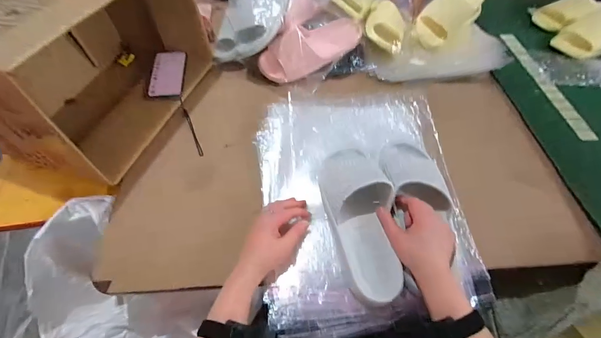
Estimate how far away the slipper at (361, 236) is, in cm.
49.9
